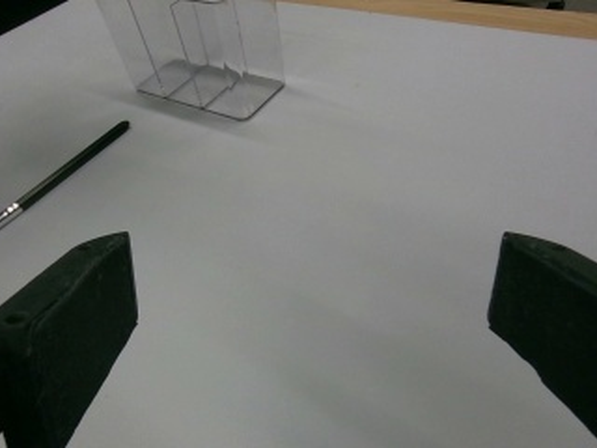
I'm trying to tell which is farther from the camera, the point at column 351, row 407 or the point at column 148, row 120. the point at column 148, row 120
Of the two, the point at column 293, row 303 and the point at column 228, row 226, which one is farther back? the point at column 228, row 226
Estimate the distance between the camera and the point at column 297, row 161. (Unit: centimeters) about 26.7 cm
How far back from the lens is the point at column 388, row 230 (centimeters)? about 22.3 cm
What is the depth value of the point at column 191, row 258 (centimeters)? about 22.2 cm
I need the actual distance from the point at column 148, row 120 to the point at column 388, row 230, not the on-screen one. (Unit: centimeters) about 21.1 cm
